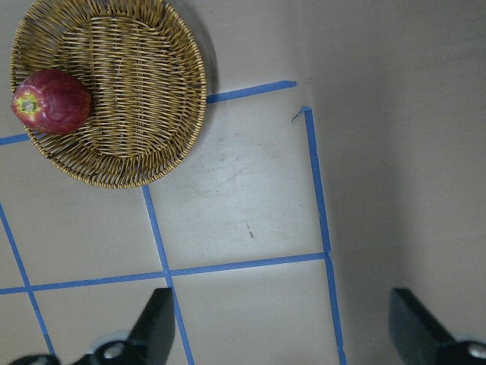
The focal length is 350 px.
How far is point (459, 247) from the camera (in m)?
0.465
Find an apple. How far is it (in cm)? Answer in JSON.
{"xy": [51, 102], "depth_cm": 41.8}
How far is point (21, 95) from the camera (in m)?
0.413
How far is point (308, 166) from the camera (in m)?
0.470
